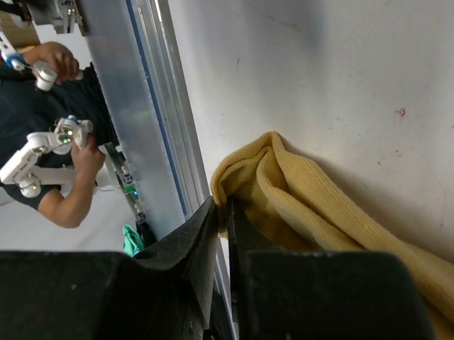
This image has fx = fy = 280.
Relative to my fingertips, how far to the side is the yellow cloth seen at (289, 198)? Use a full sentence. The left/right displacement of the yellow cloth seen at (289, 198) relative to the tool tip is 2.7 cm right.
